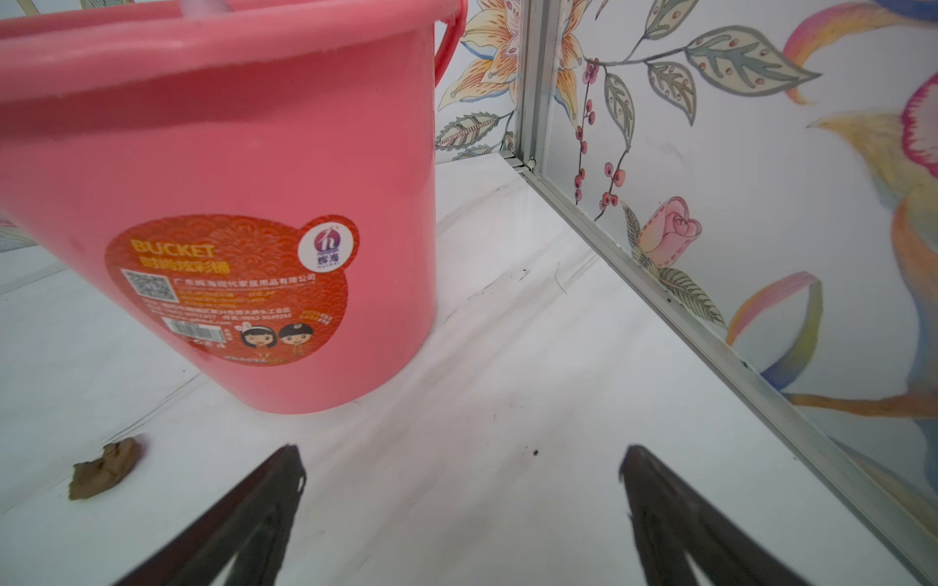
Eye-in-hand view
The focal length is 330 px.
Using the gripper's own axes, the move from the fingertips to the coral-pink bucket located at 228,152 is 7 centimeters left, 8 centimeters up and 4 centimeters forward.
